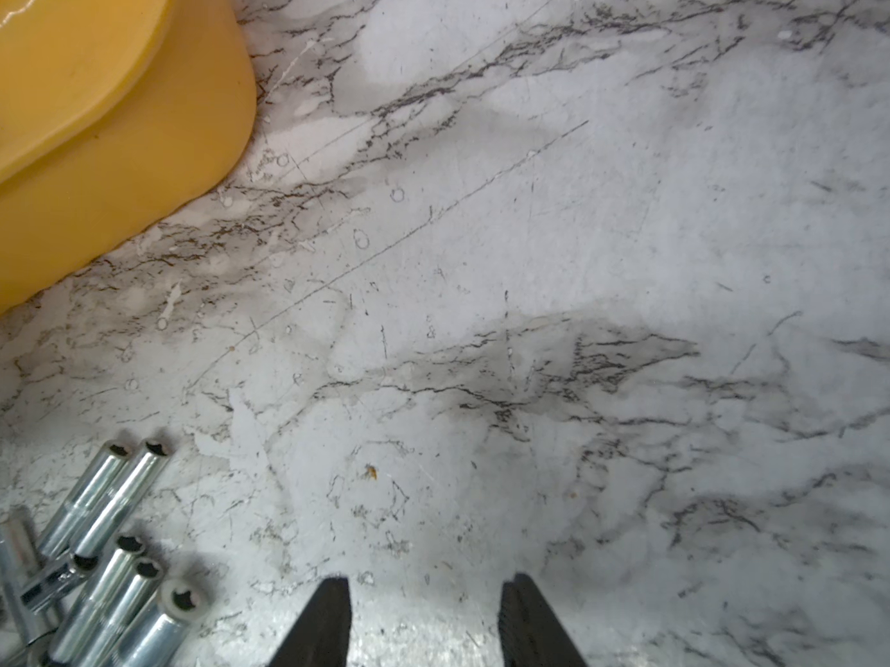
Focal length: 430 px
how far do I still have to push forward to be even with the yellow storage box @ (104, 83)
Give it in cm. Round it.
8 cm more.
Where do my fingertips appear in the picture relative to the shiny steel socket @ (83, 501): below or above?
In the picture, the fingertips are below the shiny steel socket @ (83, 501).
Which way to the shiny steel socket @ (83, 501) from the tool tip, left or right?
Going by the photo, left.
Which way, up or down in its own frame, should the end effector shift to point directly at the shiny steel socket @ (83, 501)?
It's down.
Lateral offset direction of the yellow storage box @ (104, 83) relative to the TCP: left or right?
Left, judging by the image.
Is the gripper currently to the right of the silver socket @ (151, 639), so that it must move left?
yep
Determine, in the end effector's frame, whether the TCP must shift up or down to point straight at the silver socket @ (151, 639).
It's down in the gripper's frame.
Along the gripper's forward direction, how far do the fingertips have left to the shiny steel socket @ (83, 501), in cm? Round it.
The shiny steel socket @ (83, 501): 7 cm.
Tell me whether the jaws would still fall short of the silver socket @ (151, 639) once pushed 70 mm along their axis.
nope
